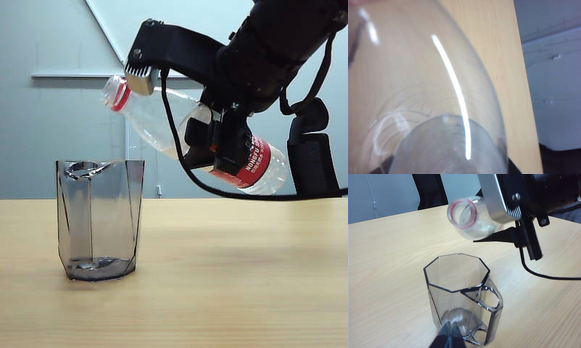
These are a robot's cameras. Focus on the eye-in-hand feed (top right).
Question: Find which of the spot at [524, 8] and the spot at [562, 168] lies farther from the camera.
Answer: The spot at [524, 8].

Question: How far is the spot at [524, 8] from the spot at [569, 21]?
Answer: ~0.45 m.

Question: Which is at a greater distance from the camera, the spot at [529, 97] or the spot at [536, 119]?
Answer: The spot at [536, 119].

Question: What is the distance between the camera and the spot at [569, 21]?
Answer: ~1.47 m.

Question: Estimate how far from the lens the spot at [524, 19] is.
Answer: ~1.71 m.

Question: Would you say the spot at [565, 140] lies more than 1 m from where the camera is?
Answer: Yes.

Question: Please determine how far apart the spot at [565, 140] and the spot at [536, 119] are.
Answer: ~0.30 m.

